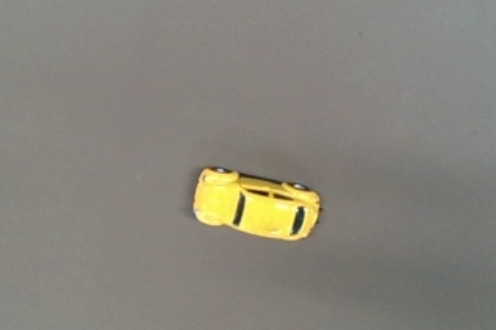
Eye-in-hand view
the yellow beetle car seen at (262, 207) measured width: 0.05 metres
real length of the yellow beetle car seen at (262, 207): 0.10 metres
